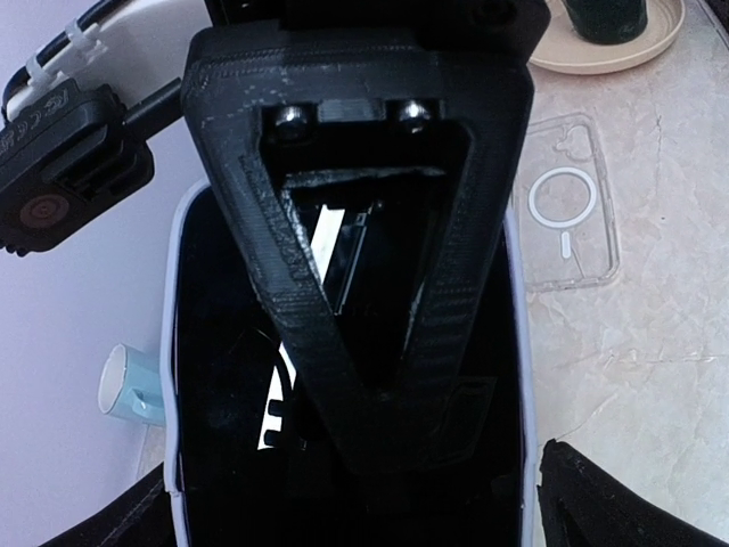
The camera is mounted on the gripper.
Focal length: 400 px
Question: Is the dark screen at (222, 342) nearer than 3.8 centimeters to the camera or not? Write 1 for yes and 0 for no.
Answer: 0

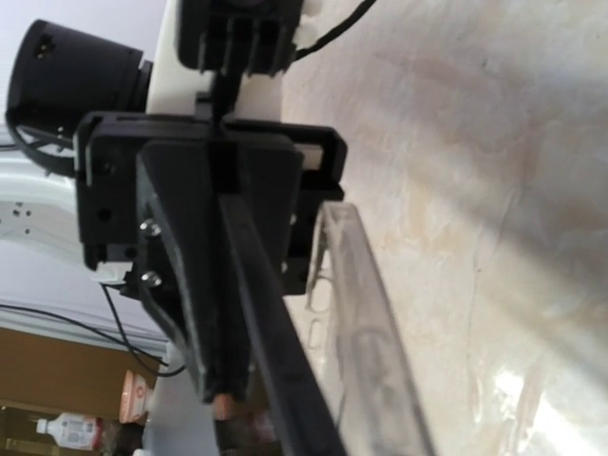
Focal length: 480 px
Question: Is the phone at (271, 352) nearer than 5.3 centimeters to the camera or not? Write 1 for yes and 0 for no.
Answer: 0

